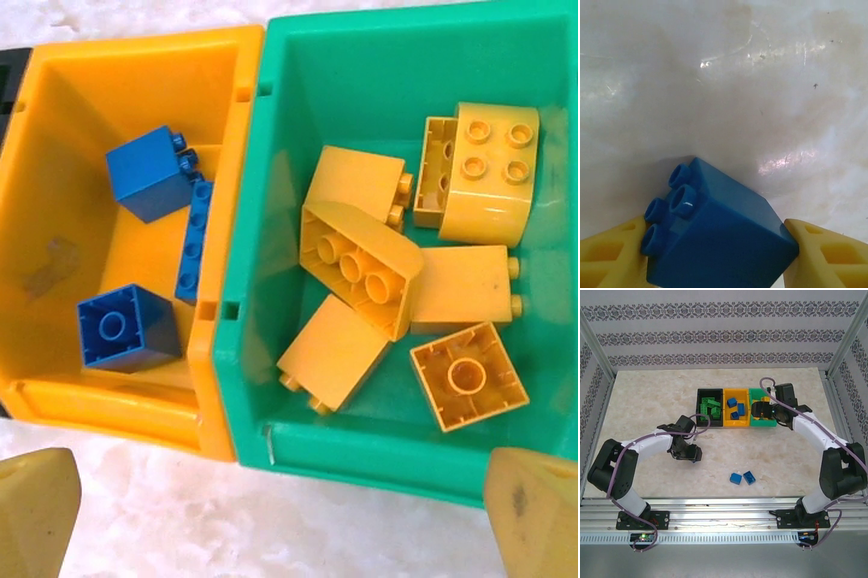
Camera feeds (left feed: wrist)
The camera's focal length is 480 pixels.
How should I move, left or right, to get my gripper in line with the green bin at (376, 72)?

right

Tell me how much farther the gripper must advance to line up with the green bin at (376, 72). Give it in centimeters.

15.1

